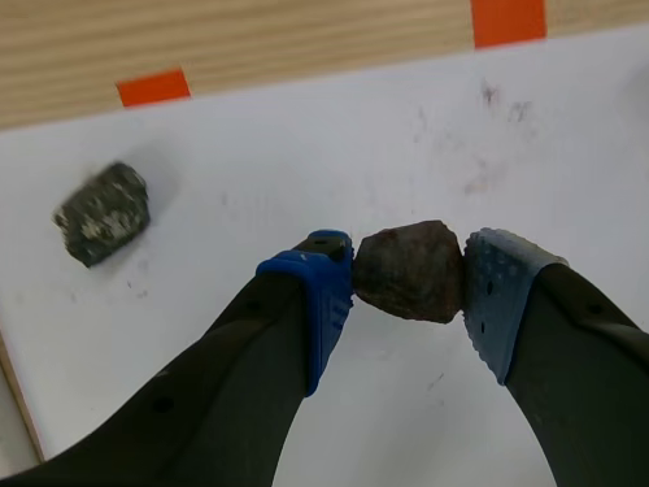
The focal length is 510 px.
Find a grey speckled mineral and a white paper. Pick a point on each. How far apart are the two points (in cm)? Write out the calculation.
Grey speckled mineral: pixel (101, 211), depth ≈ 13.6 cm
White paper: pixel (569, 169), depth ≈ 15.1 cm
Difference in the image plane ≈ 13.2 cm
Depth difference = 15.1 - 13.6 = 1.5 cm
Distance = √(difference in the image plane² + depth difference²) = √(13.2² + 1.5²) = 13.3 cm
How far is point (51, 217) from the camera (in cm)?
15.6
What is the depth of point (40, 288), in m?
0.161
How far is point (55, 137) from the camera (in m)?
0.150
